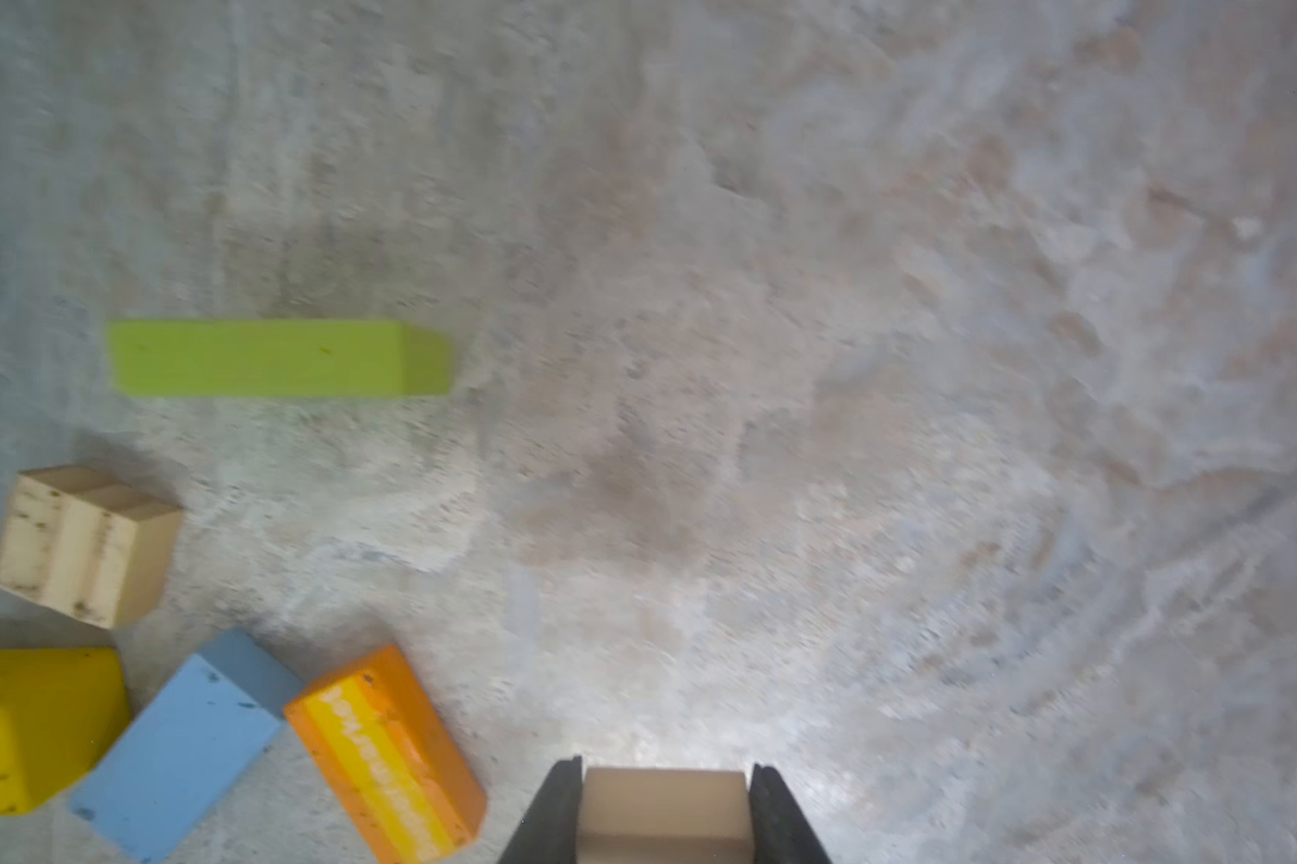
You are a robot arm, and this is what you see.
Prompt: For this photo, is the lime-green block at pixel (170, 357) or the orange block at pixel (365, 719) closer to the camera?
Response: The lime-green block

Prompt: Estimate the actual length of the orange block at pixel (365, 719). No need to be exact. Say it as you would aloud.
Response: Sixty millimetres

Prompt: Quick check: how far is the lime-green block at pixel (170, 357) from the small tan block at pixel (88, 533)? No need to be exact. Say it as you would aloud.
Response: Fifty-nine millimetres

